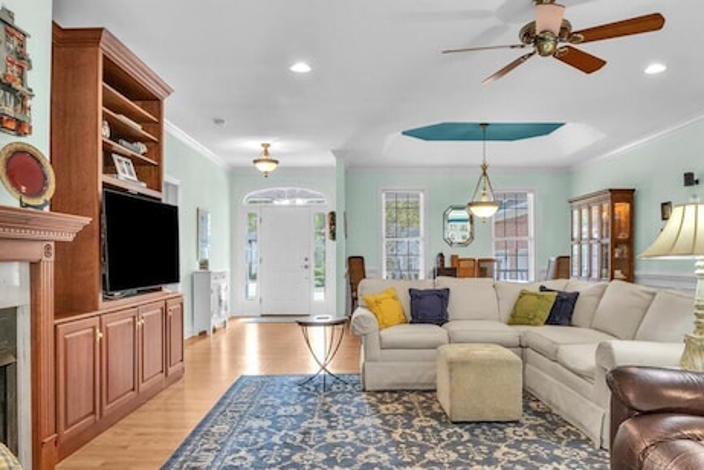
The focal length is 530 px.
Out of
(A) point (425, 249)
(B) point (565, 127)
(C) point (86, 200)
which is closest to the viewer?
(C) point (86, 200)

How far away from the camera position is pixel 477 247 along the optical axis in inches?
362

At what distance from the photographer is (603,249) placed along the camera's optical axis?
23.6 ft

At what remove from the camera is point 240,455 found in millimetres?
2917

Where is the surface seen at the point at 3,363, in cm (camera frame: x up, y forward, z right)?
(-57, 233, -152)

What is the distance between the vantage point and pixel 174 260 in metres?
4.66

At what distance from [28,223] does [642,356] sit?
3124 mm

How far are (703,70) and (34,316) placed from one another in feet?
16.6

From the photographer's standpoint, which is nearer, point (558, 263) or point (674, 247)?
point (674, 247)

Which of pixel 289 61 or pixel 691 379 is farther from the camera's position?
pixel 289 61

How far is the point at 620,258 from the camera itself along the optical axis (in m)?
6.98

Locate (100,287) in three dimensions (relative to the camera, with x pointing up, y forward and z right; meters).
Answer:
(-0.34, 3.46, -1.63)

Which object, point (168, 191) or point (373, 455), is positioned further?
point (168, 191)

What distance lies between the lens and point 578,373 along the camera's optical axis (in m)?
3.34

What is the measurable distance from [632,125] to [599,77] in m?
2.11

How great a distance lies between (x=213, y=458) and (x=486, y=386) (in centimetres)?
174

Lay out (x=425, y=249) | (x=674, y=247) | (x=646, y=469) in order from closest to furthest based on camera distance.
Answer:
(x=646, y=469), (x=674, y=247), (x=425, y=249)

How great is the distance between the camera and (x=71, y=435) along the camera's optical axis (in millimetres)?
2979

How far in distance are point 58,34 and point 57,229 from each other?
160 centimetres

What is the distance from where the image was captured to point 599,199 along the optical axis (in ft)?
24.1

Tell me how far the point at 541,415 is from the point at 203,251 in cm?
533

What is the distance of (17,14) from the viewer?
2643mm

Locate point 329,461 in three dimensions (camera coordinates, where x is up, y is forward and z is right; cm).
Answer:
(-122, 282, -12)
